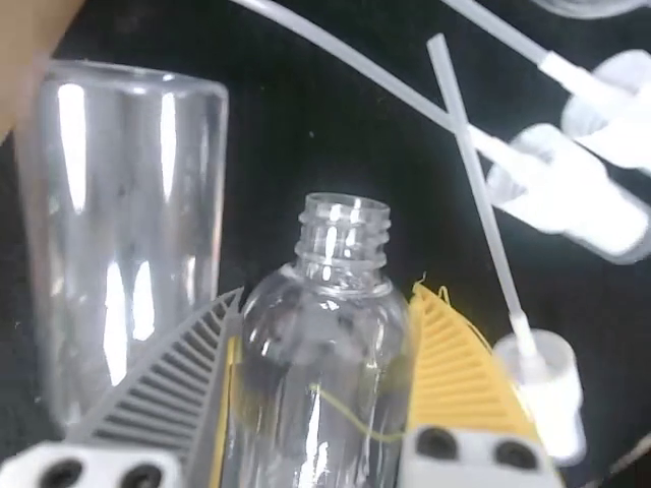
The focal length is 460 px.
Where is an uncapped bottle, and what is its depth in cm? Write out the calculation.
Position in the image: (326, 346)
Edge pixels: (242, 339), (408, 343)
Span in pixels = sqrt((408 - 242)**2 + (343 - 339)**2) = 166 px
Actual span ~ 4.8 cm
Depth = focal length * actual span / span in pixels = 460 * 4.8 / 166 = 13.3 cm
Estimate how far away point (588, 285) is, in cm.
15.4
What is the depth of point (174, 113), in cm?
13.3
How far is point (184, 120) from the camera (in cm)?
13.4
